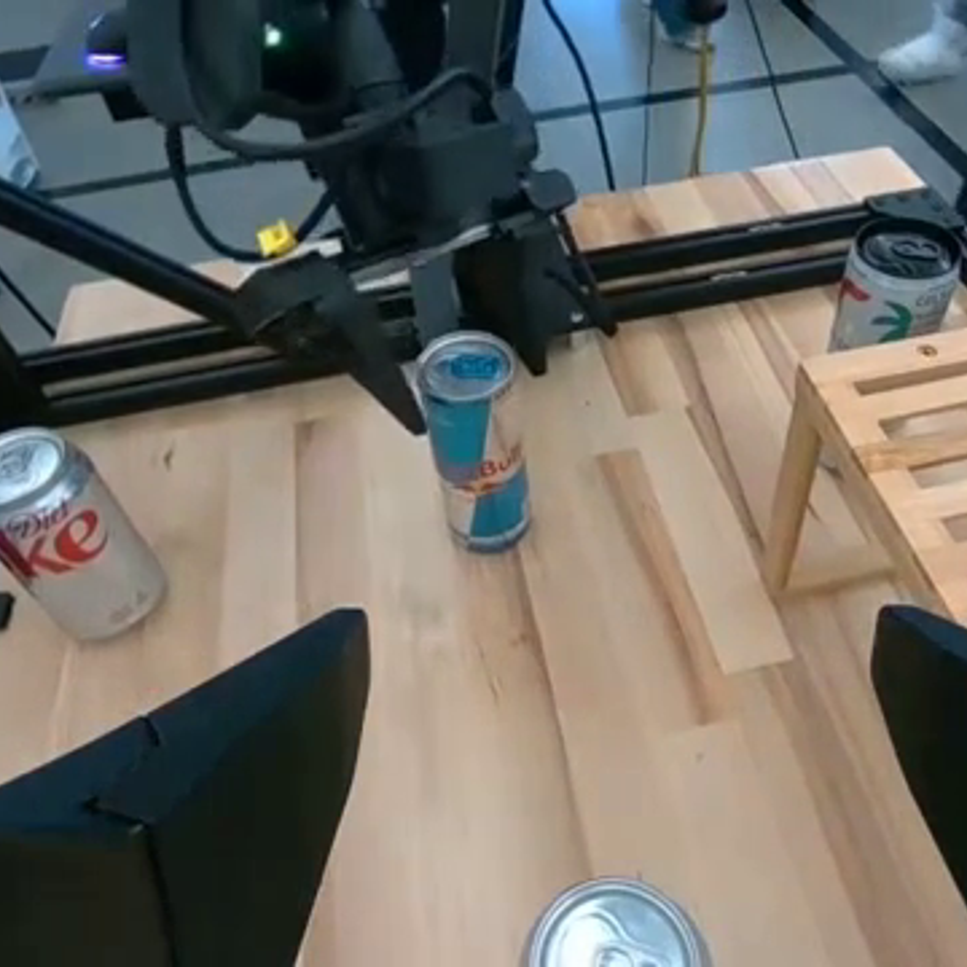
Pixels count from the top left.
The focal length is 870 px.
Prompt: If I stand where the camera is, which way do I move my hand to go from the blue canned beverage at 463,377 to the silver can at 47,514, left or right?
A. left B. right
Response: A. left

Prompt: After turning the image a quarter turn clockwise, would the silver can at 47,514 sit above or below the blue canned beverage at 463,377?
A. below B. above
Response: B. above

